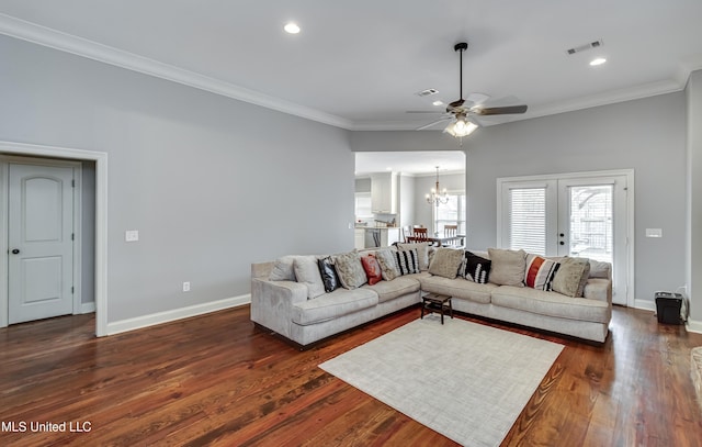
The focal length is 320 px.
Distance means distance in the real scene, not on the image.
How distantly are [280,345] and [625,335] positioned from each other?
13.0ft

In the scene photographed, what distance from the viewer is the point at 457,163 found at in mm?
9312

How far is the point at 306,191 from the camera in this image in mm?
5922

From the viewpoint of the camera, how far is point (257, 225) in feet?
17.0

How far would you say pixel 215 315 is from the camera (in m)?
4.47

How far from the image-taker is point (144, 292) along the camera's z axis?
13.2ft

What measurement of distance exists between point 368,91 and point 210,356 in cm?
408

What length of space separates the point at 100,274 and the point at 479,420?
410cm

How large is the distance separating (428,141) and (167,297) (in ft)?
17.6

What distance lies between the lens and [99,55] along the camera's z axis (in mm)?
3650

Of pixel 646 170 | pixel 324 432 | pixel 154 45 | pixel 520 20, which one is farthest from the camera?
pixel 646 170

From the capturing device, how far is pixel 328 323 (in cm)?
351

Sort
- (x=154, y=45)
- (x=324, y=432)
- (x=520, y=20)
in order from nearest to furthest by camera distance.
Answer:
(x=324, y=432)
(x=520, y=20)
(x=154, y=45)

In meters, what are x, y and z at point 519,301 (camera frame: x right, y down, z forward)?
(2.01, 0.93, 3.88)

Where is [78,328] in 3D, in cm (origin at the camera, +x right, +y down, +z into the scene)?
(-331, 128, 394)

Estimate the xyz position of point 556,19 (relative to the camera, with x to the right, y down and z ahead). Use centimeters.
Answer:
(193, -191, 304)

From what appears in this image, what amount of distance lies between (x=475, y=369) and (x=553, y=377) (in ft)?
2.10

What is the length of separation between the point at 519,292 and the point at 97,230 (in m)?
5.02

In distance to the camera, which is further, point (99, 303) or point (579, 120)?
point (579, 120)

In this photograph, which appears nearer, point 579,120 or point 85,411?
point 85,411

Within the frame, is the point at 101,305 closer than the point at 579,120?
Yes

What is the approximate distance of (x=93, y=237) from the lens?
4.62m

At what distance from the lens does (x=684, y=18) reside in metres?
3.01
